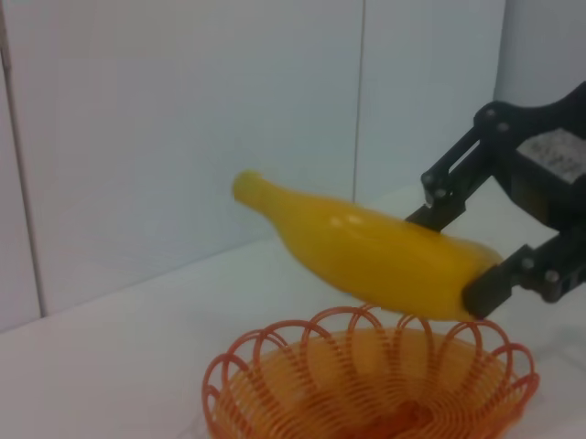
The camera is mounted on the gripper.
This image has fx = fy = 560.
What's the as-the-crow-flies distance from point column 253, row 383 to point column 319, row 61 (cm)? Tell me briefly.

Roughly 36.8 cm.

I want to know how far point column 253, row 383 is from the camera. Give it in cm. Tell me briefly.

29.5 cm or so.

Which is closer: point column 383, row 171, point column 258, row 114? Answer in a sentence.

That's point column 258, row 114.

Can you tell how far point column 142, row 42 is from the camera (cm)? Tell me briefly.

Roughly 41.5 cm.

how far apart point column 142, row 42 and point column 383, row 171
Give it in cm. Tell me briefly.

Approximately 37.7 cm.

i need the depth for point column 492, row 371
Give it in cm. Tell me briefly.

Looks like 30.8 cm.

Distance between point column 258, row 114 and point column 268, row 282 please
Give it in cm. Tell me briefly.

roughly 15.8 cm

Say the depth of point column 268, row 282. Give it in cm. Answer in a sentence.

I'd estimate 47.7 cm.

